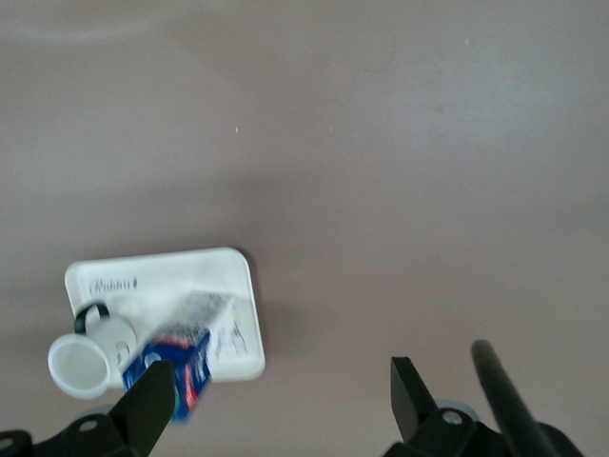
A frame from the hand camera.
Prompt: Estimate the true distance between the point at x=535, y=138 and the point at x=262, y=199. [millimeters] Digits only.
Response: 385

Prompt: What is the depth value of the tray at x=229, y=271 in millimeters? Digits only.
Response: 569

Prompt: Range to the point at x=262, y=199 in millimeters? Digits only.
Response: 543

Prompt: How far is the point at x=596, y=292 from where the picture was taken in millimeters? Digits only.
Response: 533

